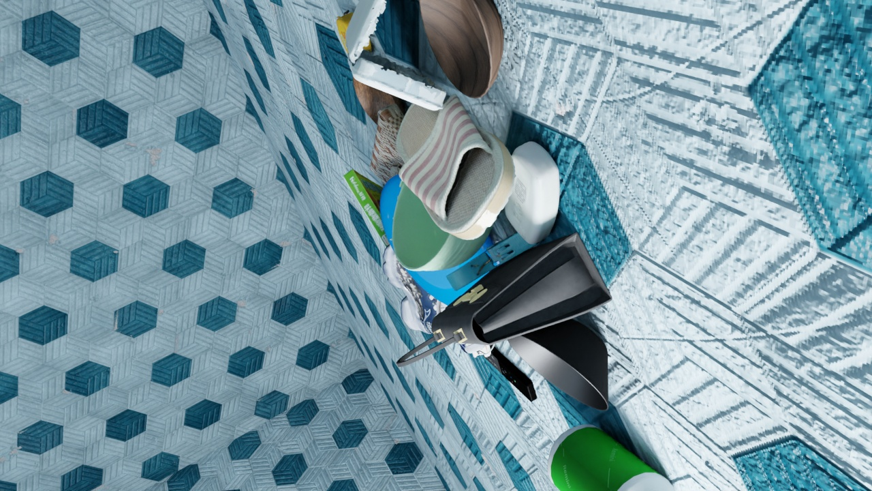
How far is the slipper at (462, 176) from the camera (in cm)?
64.4
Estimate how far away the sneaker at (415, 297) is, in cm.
103.0
